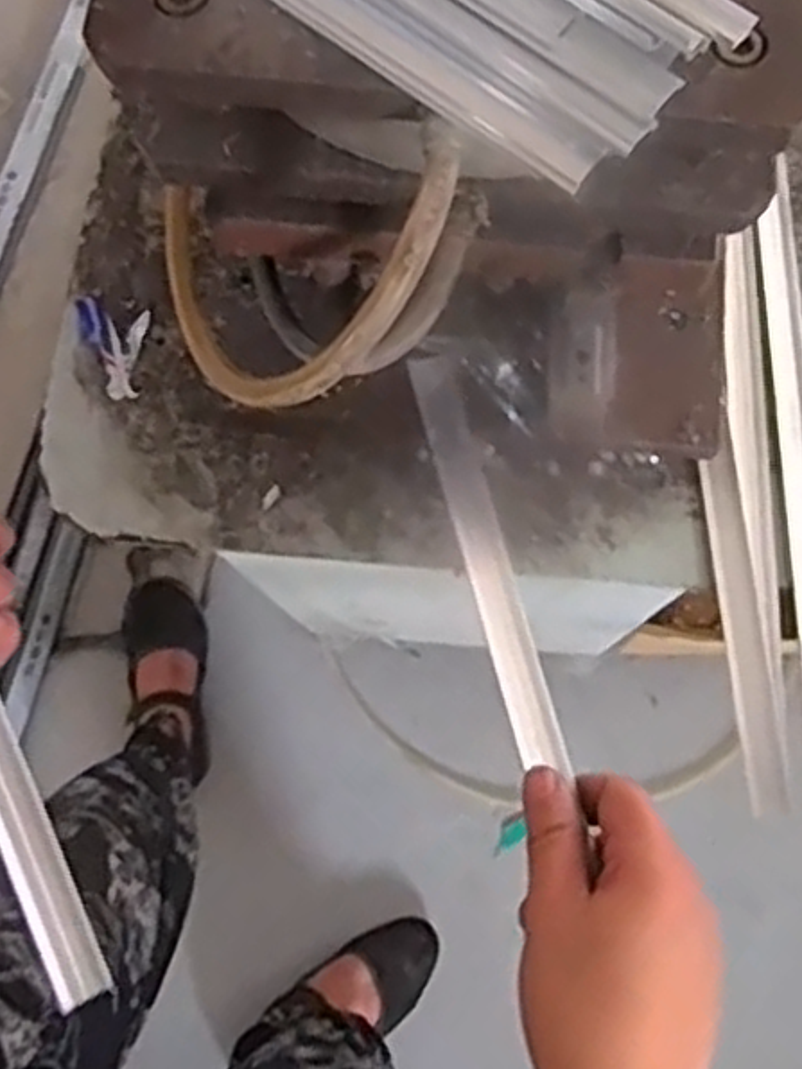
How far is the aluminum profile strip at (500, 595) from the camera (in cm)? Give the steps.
Endpoints: (428, 355), (549, 771)
Actual span: about 19.0 cm
Span in pixels = sqrt((549 - 428)^2 + (771 - 355)^2) = 433 px
Focal length: about 1120 px
Depth = focal length * actual span / span in pixels = 1120 * 19.0 / 433 = 49.1 cm
